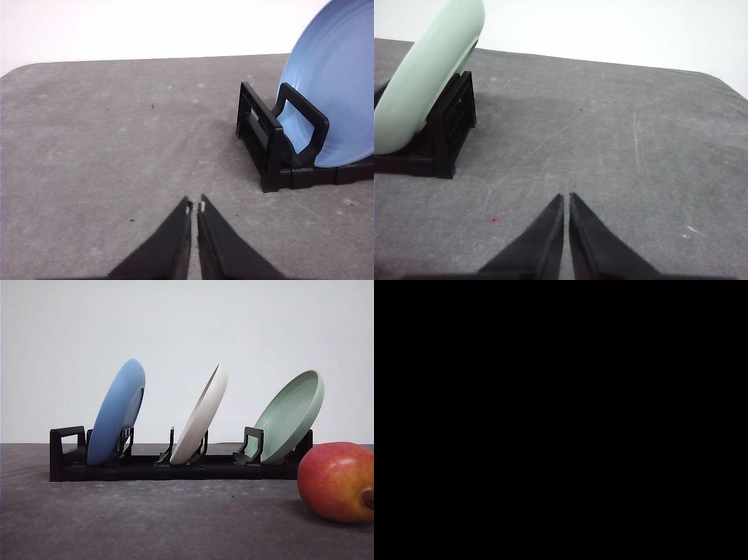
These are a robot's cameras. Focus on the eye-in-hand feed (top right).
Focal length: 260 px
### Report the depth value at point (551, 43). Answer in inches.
26.3 in

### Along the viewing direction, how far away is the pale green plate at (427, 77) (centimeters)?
20.4 cm

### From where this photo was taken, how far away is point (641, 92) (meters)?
0.547 m

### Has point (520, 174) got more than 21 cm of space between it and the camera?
Yes

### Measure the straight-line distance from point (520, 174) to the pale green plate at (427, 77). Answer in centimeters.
14.2 cm

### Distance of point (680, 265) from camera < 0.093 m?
No

